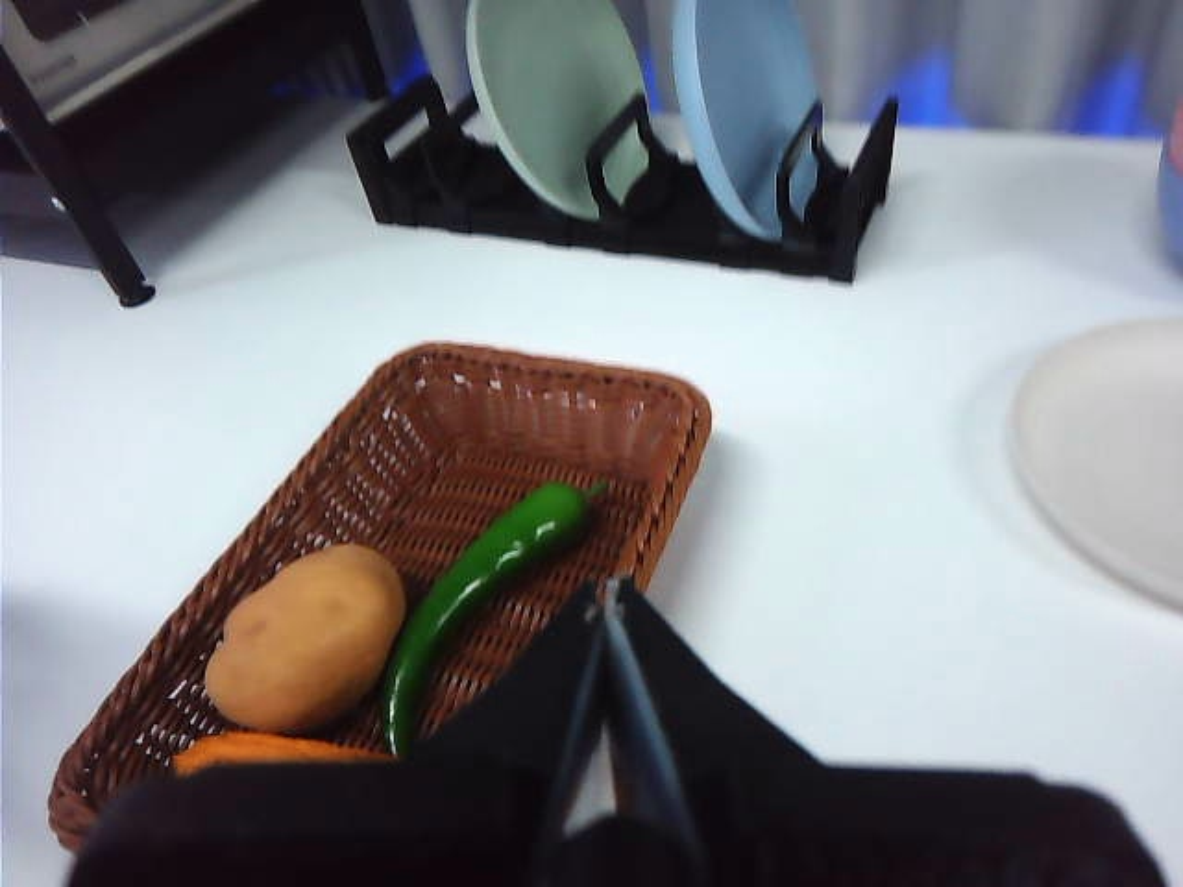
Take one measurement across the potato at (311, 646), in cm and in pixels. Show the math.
True size ≈ 6.5 cm
Edges: (264, 585), (356, 703)
Size in the image = sqrt((356 - 264)^2 + (703 - 585)^2) = 150 px
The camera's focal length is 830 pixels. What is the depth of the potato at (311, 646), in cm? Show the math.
Distance from the camera = focal length * true size / size in the image = 830 * 6.5 / 150 = 36.0 cm
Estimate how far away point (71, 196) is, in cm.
59.5
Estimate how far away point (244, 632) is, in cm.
34.9
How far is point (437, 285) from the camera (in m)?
0.65
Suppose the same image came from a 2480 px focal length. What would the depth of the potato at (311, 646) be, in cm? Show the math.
Distance from the camera = focal length * true size / size in the image = 2480 * 6.5 / 150 = 107.5 cm
